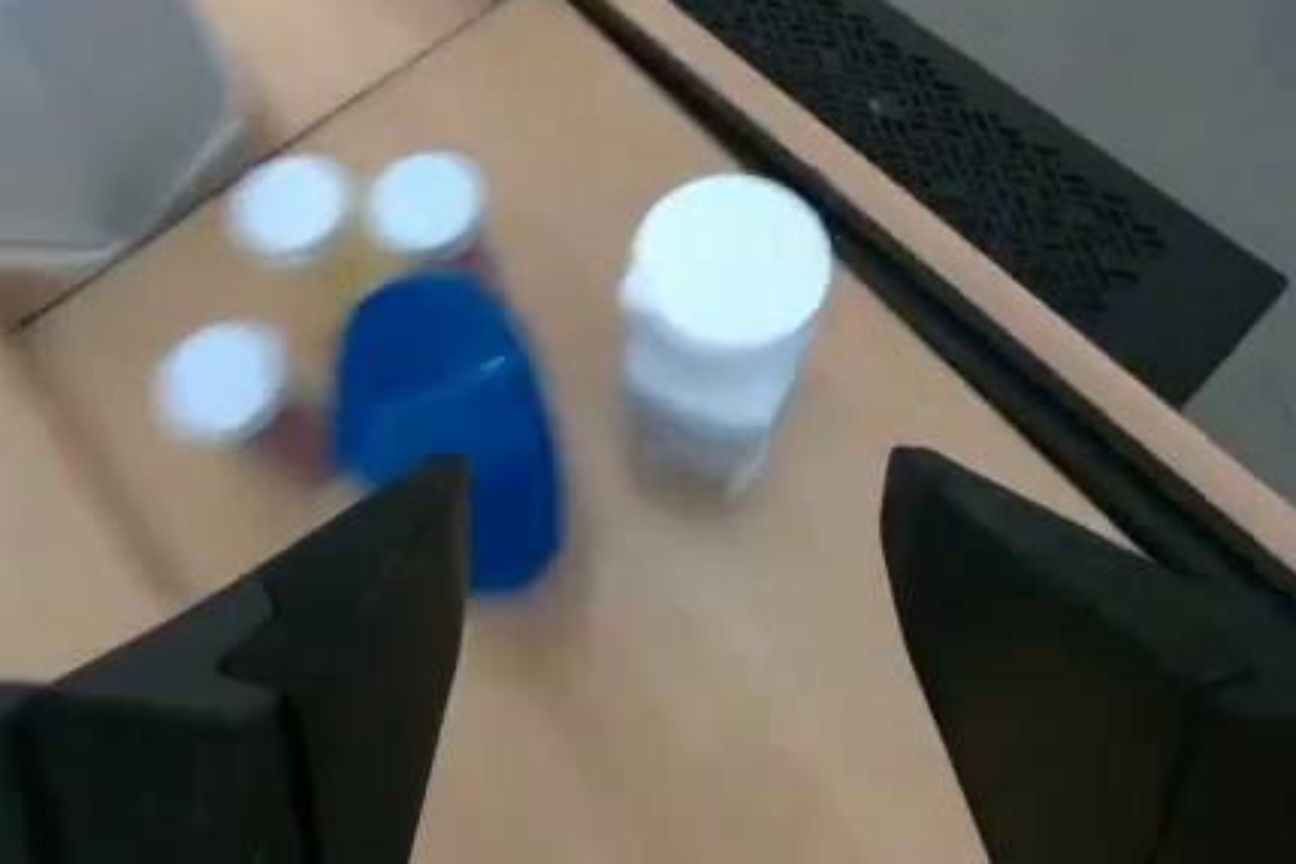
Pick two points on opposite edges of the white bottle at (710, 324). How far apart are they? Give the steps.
Actual size ~ 4.0 cm
Edge pixels: (619, 291), (804, 358)
Size in pixels = sqrt((804 - 619)**2 + (358 - 291)**2) = 197 px
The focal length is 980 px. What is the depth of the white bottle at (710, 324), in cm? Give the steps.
Depth = focal length * actual size / size in pixels = 980 * 4.0 / 197 = 19.9 cm
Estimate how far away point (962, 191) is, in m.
0.640
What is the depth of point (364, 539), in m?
0.081
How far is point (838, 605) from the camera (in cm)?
24.6
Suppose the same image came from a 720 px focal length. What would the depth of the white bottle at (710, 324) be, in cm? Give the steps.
Depth = focal length * actual size / size in pixels = 720 * 4.0 / 197 = 14.6 cm
